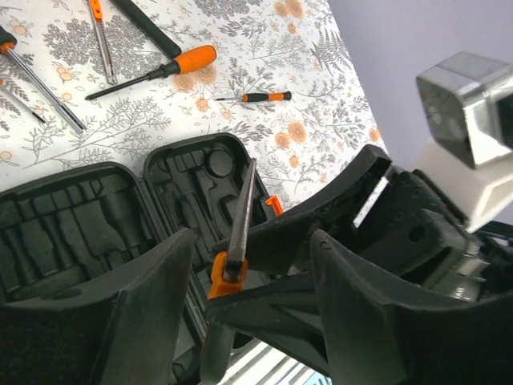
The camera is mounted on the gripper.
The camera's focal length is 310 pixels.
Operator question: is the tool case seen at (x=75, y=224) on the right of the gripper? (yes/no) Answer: no
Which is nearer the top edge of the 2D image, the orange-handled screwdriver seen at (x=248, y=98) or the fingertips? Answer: The orange-handled screwdriver seen at (x=248, y=98) is nearer the top of the 2D image than the fingertips.
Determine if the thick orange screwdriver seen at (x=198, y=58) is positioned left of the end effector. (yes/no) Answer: yes
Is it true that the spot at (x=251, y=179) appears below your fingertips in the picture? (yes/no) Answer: No.
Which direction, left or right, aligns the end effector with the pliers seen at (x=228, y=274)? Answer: That's left.
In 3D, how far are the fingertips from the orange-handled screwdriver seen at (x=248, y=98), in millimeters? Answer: I'd put it at 364 mm.
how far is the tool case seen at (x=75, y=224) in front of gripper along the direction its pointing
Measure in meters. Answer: Estimated 0.089 m.
